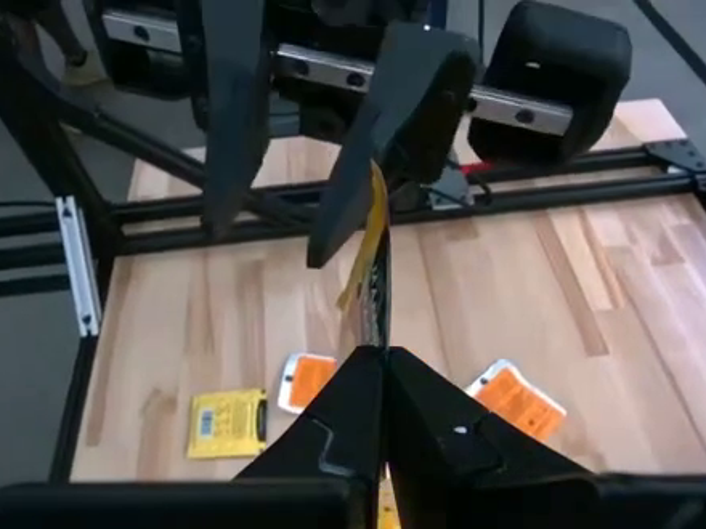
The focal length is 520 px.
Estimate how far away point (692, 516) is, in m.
0.04
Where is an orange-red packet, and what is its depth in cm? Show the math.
Location: (501, 390)
Edge pixels: (485, 374), (551, 432)
Apparent size = sqrt((551 - 485)^2 + (432 - 374)^2) = 88 px
Physical size ≈ 7.9 cm
Distance from the camera = focal length * physical size / apparent size = 520 * 7.9 / 88 = 46.7 cm
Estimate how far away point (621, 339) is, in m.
0.53
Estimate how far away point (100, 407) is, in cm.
52.8
